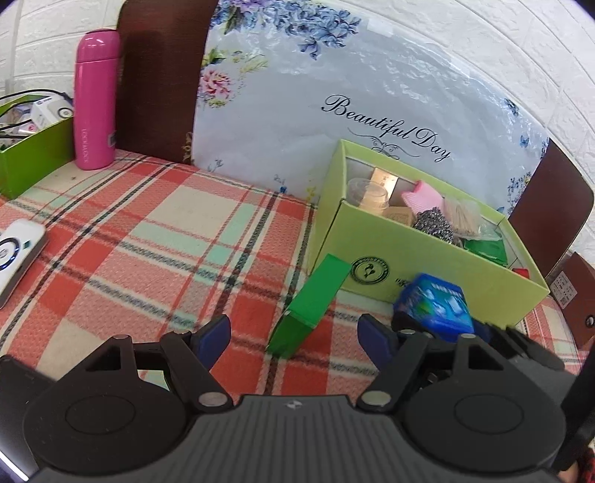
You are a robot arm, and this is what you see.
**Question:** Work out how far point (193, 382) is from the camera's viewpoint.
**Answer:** 2.6 inches, roughly.

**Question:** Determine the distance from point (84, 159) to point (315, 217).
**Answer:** Straight line: 12.8 inches.

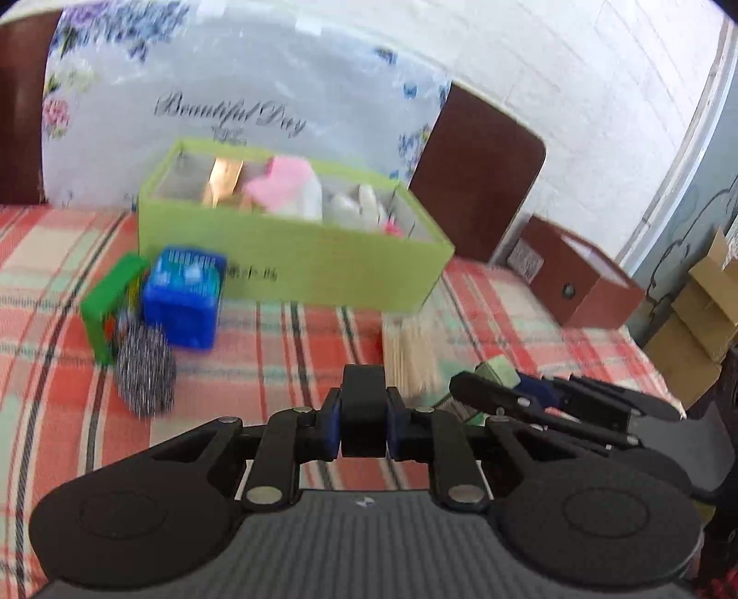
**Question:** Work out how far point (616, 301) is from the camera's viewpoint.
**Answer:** 19.4 inches, roughly.

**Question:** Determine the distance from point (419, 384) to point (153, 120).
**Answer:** Straight line: 14.8 inches.

